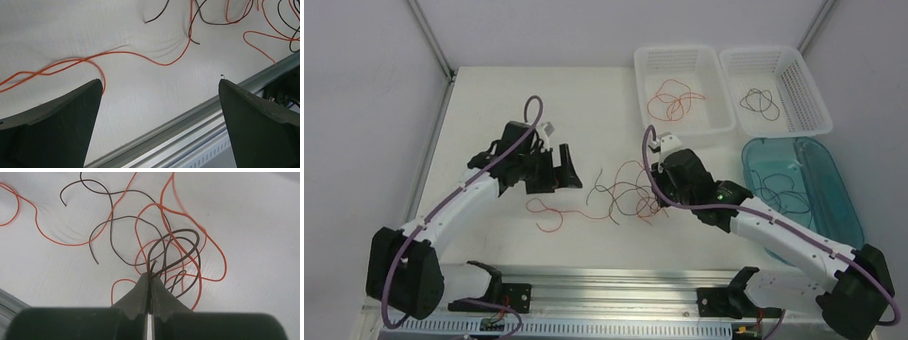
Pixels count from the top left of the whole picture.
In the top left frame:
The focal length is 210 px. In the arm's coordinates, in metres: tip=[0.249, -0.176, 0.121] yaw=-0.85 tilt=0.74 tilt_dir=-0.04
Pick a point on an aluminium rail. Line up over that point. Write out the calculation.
Aluminium rail: pixel (203, 121)
Spot straight below the gripper: (101, 46)
Gap right in the picture ≈ 0.186 m
Gap up in the picture ≈ -0.185 m
Picture right, in the arm's axes = (cos(yaw), sin(yaw)) = (cos(-0.85), sin(-0.85)) = (0.660, -0.751)
Picture up, in the arm's axes = (-sin(yaw), cos(yaw)) = (0.751, 0.660)
Move = gap right · picture right + gap up · picture up = 0.186 · (0.660, -0.751) + (-0.185) · (0.751, 0.660) = (-0.016, -0.262) m
New position = tip + move = (0.249, -0.176) + (-0.016, -0.262) = (0.233, -0.438) m
Length of the move = √((-0.016)² + (-0.262)²) = 0.262 m
Lined up before moving (within 0.02 m)? 0.262 ≥ 0.02, so no
